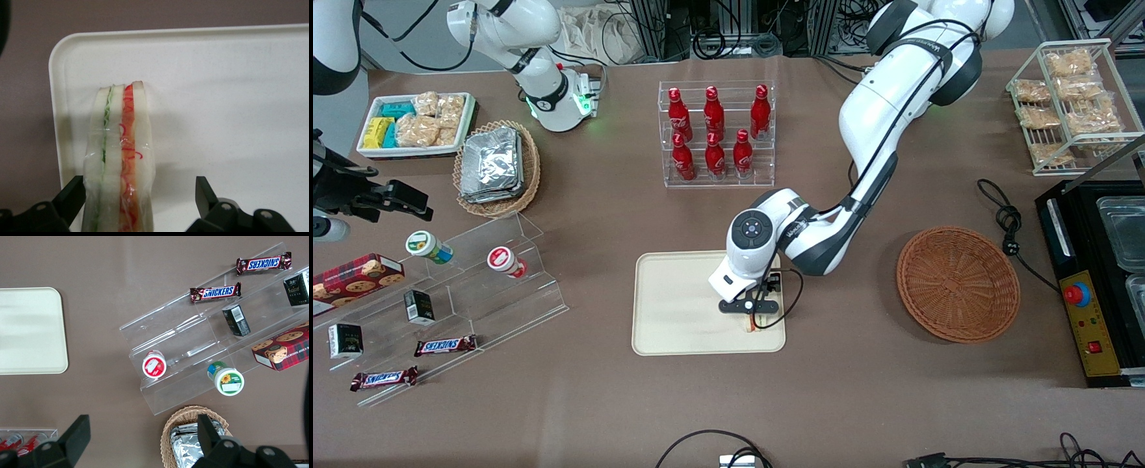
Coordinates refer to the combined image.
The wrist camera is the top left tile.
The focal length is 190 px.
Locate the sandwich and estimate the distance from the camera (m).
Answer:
(120, 159), 0.139 m

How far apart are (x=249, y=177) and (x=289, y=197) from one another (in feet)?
0.180

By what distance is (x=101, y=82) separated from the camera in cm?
20.0

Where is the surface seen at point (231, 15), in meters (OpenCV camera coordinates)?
(0.081, -0.109, 0.199)

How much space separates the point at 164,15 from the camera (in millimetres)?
197

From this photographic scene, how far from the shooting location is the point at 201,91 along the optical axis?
20.5 centimetres

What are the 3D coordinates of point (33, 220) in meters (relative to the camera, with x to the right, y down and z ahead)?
(-0.062, 0.052, 0.095)

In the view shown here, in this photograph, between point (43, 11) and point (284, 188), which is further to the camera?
point (284, 188)

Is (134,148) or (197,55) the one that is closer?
(134,148)

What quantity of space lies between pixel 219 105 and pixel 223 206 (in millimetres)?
126

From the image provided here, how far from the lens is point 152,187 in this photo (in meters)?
0.213

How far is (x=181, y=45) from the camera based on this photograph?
200 millimetres

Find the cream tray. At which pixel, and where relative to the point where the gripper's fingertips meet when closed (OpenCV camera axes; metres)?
(217, 96), offset (0.080, -0.077, 0.042)

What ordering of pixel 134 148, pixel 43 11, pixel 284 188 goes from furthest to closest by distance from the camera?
pixel 284 188, pixel 43 11, pixel 134 148

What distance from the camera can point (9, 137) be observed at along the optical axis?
206mm

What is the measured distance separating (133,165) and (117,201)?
1.03 inches

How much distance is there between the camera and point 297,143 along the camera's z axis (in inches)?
8.44

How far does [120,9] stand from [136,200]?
185mm

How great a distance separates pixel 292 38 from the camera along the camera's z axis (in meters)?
0.203
